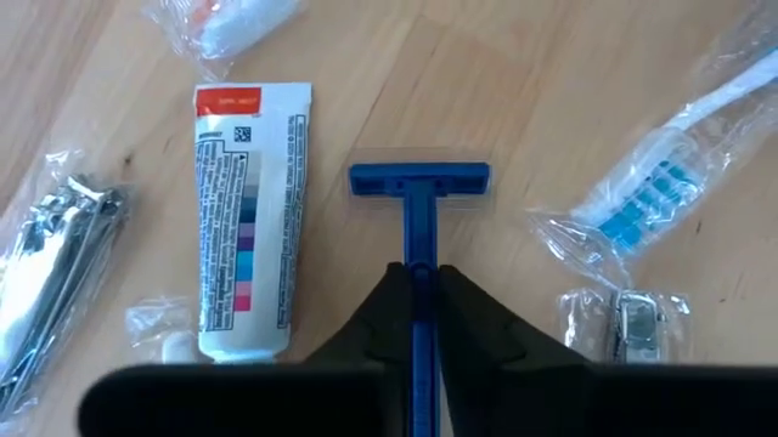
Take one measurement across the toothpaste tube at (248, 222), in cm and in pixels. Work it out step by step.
Physical size ≈ 2.8 cm
Endpoints: (198, 222), (300, 222)
Size in pixels = 300 - 198 = 102 px
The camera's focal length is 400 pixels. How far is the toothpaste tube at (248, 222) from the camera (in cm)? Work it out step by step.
Distance from the camera = focal length × physical size / size in pixels = 400 × 2.8 / 102 = 11.0 cm
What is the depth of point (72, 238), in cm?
12.0
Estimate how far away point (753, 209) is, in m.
0.119
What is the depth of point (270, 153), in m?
0.117
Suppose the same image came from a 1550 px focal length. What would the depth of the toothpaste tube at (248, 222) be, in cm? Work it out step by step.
Distance from the camera = focal length × physical size / size in pixels = 1550 × 2.8 / 102 = 42.5 cm
